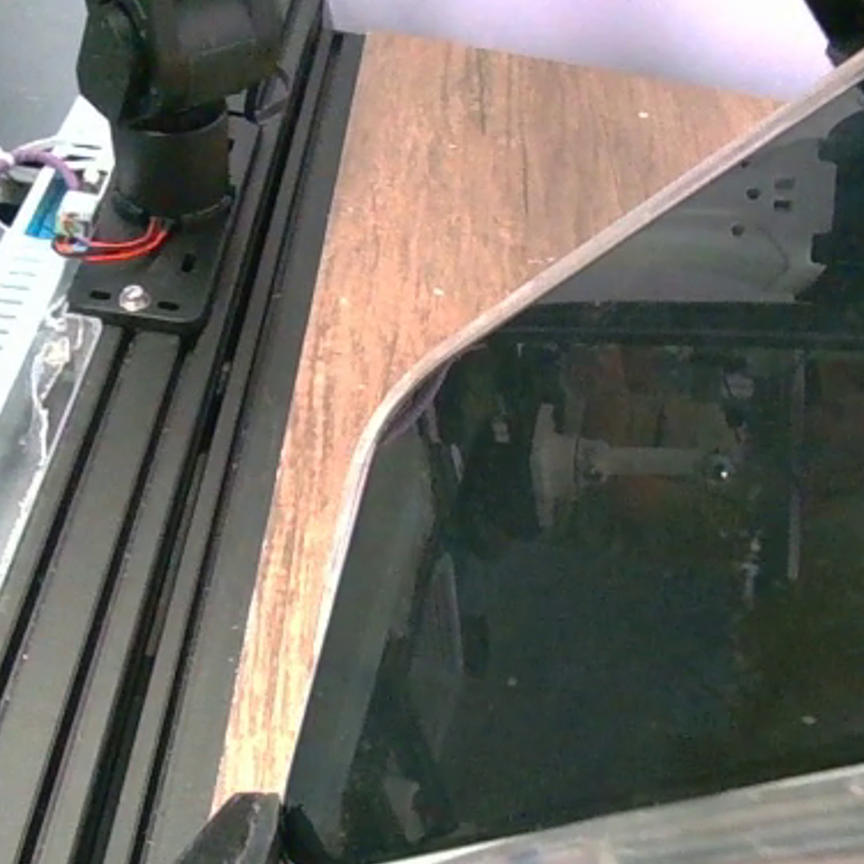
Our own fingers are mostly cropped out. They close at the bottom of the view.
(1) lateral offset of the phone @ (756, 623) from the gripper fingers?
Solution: Should be 2.3 centimeters right.
